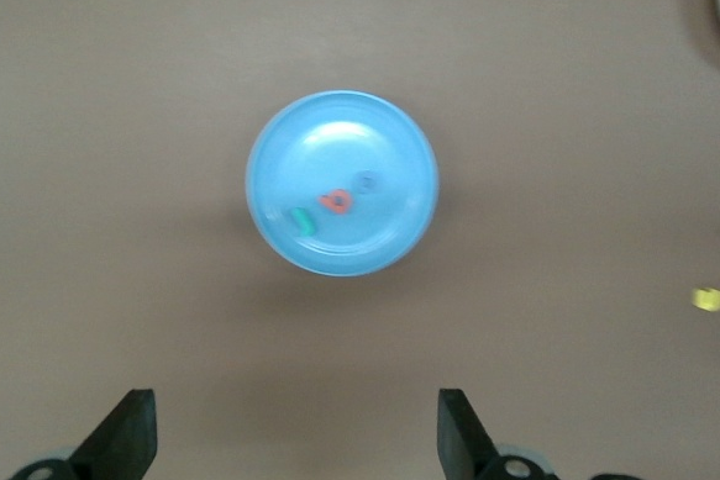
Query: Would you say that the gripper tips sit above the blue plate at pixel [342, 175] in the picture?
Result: no
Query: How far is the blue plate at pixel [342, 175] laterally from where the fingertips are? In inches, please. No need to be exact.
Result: 1 in to the right
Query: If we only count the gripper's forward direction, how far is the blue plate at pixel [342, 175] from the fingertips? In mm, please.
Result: ~366 mm
